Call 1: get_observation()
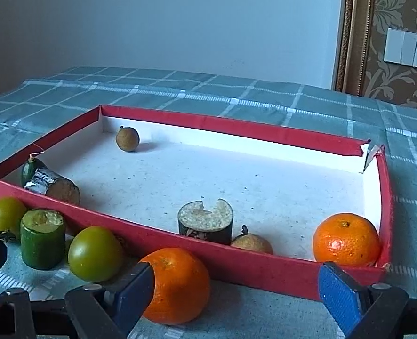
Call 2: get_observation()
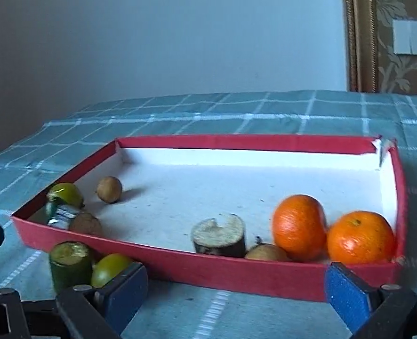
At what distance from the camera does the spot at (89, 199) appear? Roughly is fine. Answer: Maybe 36 cm.
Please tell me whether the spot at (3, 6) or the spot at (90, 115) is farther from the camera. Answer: That's the spot at (3, 6).
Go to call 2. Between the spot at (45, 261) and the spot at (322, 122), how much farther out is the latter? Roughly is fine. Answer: It's 21 cm farther away.
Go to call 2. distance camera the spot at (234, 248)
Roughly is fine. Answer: It's 21 cm away.
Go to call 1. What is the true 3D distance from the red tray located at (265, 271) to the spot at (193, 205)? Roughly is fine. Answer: Close to 6 cm.
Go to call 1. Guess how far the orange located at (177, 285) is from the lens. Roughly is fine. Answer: It's 17 cm away.
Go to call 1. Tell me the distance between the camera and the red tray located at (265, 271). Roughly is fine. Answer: 19 cm or so.
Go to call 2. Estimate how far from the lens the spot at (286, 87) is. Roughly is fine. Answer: Depth: 89 cm.
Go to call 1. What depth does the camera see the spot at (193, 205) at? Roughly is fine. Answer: I'd estimate 23 cm.
